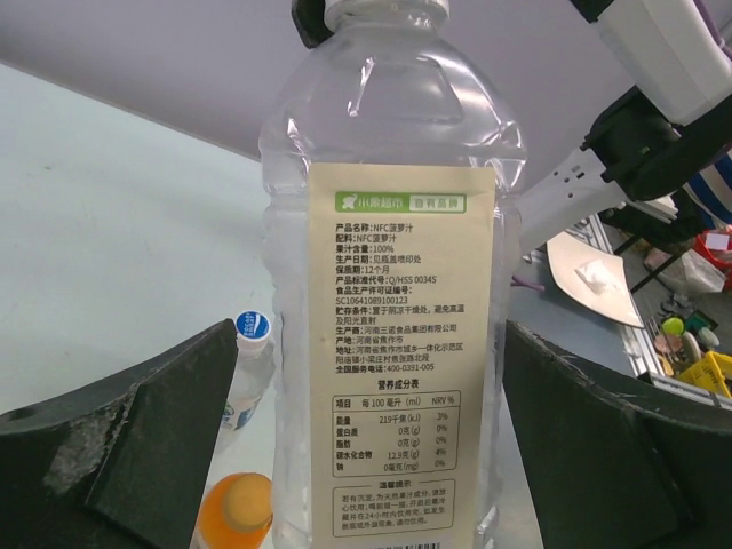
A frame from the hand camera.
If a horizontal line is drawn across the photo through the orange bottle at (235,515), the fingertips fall above it.
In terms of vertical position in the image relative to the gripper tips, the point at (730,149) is further up.
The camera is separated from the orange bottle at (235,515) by 33.2 centimetres.
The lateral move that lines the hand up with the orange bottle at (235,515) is 9.9 centimetres left.
